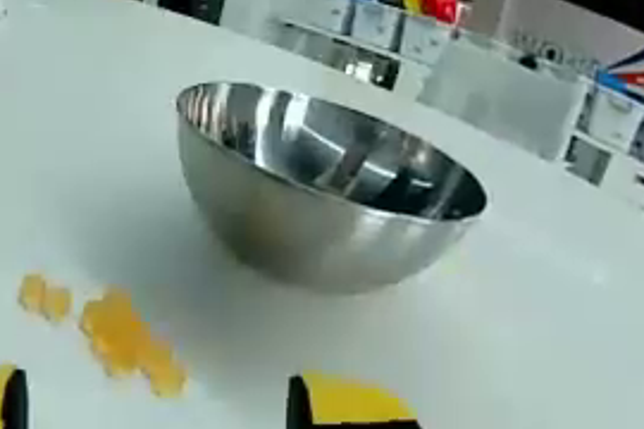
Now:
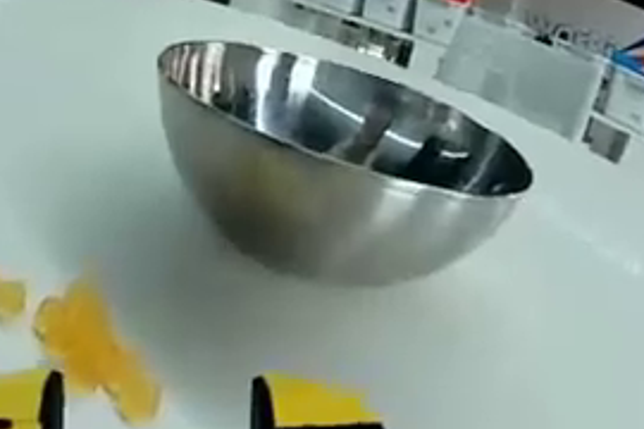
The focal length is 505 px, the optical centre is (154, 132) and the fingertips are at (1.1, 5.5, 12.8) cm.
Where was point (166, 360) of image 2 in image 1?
[188, 357]
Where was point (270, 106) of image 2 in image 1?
[267, 140]
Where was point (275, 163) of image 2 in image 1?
[271, 194]
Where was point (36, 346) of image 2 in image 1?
[85, 343]
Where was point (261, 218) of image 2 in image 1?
[259, 237]
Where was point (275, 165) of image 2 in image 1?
[271, 196]
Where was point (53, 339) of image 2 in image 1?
[98, 337]
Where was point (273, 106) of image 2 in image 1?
[269, 140]
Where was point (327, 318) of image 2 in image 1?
[312, 320]
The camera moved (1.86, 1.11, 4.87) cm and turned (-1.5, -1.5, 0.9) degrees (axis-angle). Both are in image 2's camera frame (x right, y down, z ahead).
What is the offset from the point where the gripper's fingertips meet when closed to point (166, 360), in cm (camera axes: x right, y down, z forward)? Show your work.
Match in image 1: (188, 357)
Lens distortion: large, but it mostly cancels out here
With the camera's turn undone = (188, 357) rotated by (1.5, 1.5, -0.9) degrees = (204, 341)
Shift in x = 204 − 166 = 38 px
Pixels from centre = 204 − 154 = 50 px
Depth = (focal length × move right − pixels from centre × move ahead) ÷ shift = (505 × 1.86 − 50 × 4.87) ÷ 38 = (939.3 − 243.5) ÷ 38 = 695.8 ÷ 38 = 18.3 cm
Right of the camera ≈ 0.5 cm
Down from the camera ≈ 8.9 cm
From the fingertips = (right, down, depth) − fingertips = (0.5, 8.9, 18.3) − (1.1, 5.5, 12.8) = (-0.6, 3.4, 5.5) cm
Would the fingertips close on that exact spot? no
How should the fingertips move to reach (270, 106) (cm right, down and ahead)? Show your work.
Match in image 1: (267, 140)
Lens distortion: small
With the camera's turn undone = (267, 140) rotated by (1.5, 1.5, -0.9) degrees = (281, 125)
Shift in y = 125 − 106 = 19 px
Pixels from centre = 125 − 132 = -7 px
Depth = (focal length × move down − pixels from centre × move ahead) ÷ shift = (505 × 1.11 − (-7) × 4.87) ÷ 19 = (560.55 − (-34.09)) ÷ 19 = 594.64 ÷ 19 = 31.3 cm
Right of the camera ≈ 7.4 cm
Down from the camera ≈ -1.7 cm
From the fingertips = (right, down, depth) − fingertips = (7.4, -1.7, 31.3) − (1.1, 5.5, 12.8) = (6.3, -7.2, 18.5) cm
Would the fingertips close on that exact spot? no
